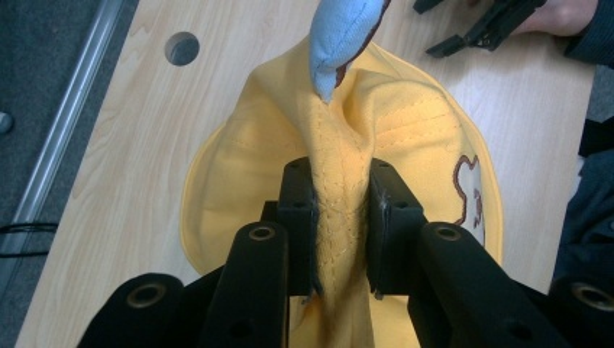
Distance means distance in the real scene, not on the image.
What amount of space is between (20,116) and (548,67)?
154.0 cm

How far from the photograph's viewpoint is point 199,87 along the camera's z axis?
1.376 feet

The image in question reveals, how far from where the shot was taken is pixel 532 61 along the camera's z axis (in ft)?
1.267

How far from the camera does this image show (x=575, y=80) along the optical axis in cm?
38.0

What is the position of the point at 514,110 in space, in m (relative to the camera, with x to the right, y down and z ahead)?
(0.254, -0.077, 0.381)

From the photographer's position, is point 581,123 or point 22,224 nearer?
point 581,123

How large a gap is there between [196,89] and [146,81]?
72mm

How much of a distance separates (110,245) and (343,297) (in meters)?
0.417

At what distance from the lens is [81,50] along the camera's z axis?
115.2 cm

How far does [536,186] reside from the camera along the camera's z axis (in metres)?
0.369

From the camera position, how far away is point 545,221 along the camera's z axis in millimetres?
363

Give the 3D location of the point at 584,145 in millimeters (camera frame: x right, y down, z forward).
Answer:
(420, -43, 472)

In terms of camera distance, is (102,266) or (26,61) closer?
(102,266)

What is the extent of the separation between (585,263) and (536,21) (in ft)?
0.954

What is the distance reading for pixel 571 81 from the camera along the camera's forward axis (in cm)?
38.0

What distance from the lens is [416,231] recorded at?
8.0 cm

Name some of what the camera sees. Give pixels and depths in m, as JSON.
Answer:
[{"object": "yellow fabric", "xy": [341, 210], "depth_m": 0.089}, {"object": "light-blue ear", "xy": [341, 44], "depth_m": 0.087}]

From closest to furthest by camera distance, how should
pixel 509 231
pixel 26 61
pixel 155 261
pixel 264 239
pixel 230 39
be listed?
pixel 264 239 → pixel 509 231 → pixel 155 261 → pixel 230 39 → pixel 26 61
